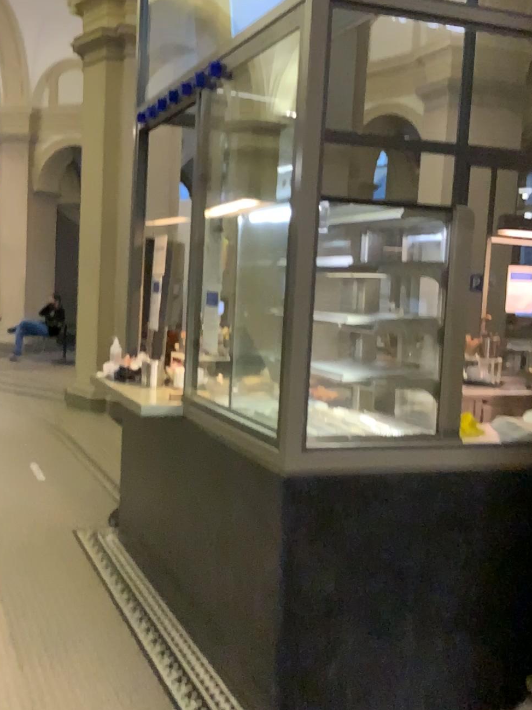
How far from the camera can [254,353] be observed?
4353 millimetres

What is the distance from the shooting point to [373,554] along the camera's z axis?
3.11m

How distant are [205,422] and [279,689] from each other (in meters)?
1.06

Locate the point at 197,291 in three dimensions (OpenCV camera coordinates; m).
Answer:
(-0.31, -0.29, 3.97)

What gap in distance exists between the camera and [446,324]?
333 centimetres

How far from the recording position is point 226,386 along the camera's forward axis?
3943 mm

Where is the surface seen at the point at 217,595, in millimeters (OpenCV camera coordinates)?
(-194, 963, 3505)

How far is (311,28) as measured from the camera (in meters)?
2.84

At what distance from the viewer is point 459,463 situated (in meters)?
3.16

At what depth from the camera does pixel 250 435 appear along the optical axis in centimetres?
323

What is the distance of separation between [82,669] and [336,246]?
2.05 meters

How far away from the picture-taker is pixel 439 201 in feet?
10.9

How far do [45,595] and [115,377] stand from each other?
109 cm

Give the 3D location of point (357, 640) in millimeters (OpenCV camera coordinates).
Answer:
(323, 1012, 3119)

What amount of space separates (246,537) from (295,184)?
1.26m

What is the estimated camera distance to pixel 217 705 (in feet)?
10.4

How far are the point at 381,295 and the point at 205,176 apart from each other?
3.13 feet
